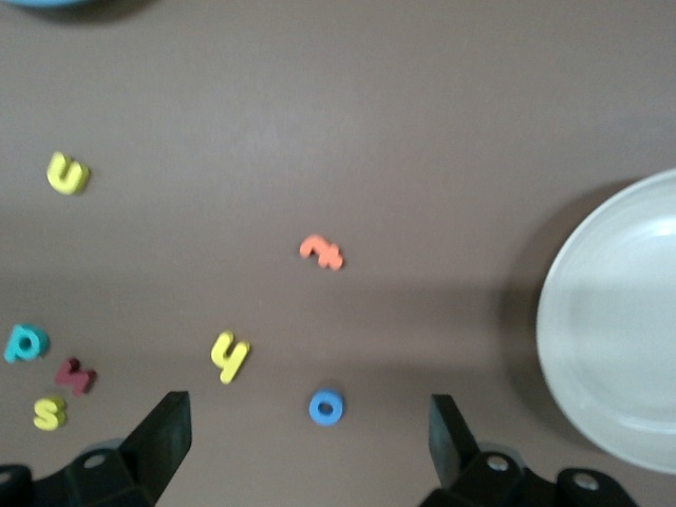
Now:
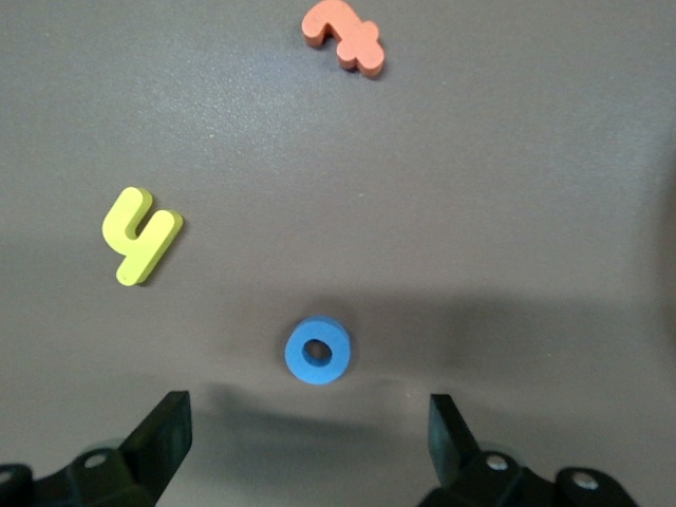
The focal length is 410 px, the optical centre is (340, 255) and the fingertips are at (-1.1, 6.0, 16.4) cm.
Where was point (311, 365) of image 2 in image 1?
[323, 416]
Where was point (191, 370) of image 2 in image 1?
[261, 423]
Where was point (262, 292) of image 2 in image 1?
[294, 379]
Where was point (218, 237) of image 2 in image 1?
[268, 352]
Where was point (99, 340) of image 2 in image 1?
[212, 413]
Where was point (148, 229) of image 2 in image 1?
[234, 353]
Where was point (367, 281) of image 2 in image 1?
[348, 368]
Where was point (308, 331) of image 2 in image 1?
[320, 398]
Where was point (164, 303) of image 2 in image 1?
[243, 390]
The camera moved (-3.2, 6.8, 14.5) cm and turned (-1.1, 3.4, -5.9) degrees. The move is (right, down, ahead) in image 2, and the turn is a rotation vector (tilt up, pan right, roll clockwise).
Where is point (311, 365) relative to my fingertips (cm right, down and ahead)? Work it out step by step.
Same point in image 1: (323, 416)
Lens distortion: small
With the camera's turn undone = (323, 416) rotated by (1.1, -3.4, 5.9) degrees = (283, 404)
Disparity in y = 404 - 365 = 39 px
Pixels from centre = 404 - 255 = 149 px
Depth = (focal length * move down - pixels from centre * move ahead) / disparity = (410 * 6.8 - 149 * 14.5) / 39 = (2788 - 2160.5) / 39 = 627.5 / 39 = 16.1 cm
Right of the camera = (x - centre x) * depth / focal length = (311 - 340) * 16.1 / 410 = -1.1 cm
Down from the camera = (y - centre y) * depth / focal length = (365 - 255) * 16.1 / 410 = 4.3 cm
From the fingertips = (right, down, depth) - fingertips = (-1.1, 4.3, 16.1) - (-1.1, 6.0, 16.4) = (0.0, -1.7, -0.3) cm
Between the fingers? maybe
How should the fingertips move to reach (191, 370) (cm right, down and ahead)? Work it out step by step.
Same point in image 1: (261, 423)
Lens distortion: small
With the camera's turn undone = (261, 423) rotated by (1.1, -3.4, 5.9) degrees = (220, 406)
Disparity in y = 406 - 370 = 36 px
Pixels from centre = 406 - 255 = 151 px
Depth = (focal length * move down - pixels from centre * move ahead) / disparity = (410 * 6.8 - 151 * 14.5) / 36 = (2788 - 2189.5) / 36 = 598.5 / 36 = 16.6 cm
Right of the camera = (x - centre x) * depth / focal length = (191 - 340) * 16.6 / 410 = -6.0 cm
Down from the camera = (y - centre y) * depth / focal length = (370 - 255) * 16.6 / 410 = 4.7 cm
From the fingertips = (right, down, depth) - fingertips = (-6.0, 4.7, 16.6) - (-1.1, 6.0, 16.4) = (-4.9, -1.3, 0.2) cm
Between the fingers? no
